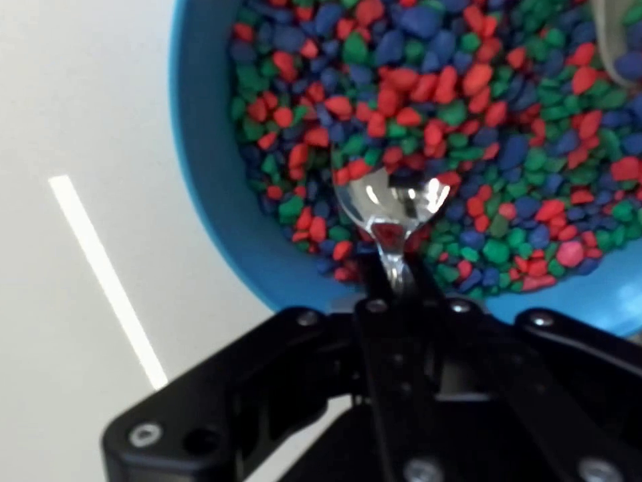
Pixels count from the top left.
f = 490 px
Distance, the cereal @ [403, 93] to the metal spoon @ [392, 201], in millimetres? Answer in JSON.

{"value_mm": 34}

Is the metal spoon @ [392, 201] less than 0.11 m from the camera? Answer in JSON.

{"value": false}

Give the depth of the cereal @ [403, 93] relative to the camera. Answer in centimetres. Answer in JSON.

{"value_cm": 14.4}

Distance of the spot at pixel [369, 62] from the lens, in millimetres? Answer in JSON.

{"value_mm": 142}

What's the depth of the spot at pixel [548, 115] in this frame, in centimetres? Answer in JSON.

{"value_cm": 15.3}

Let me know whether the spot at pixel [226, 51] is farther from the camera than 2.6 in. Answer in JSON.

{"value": true}

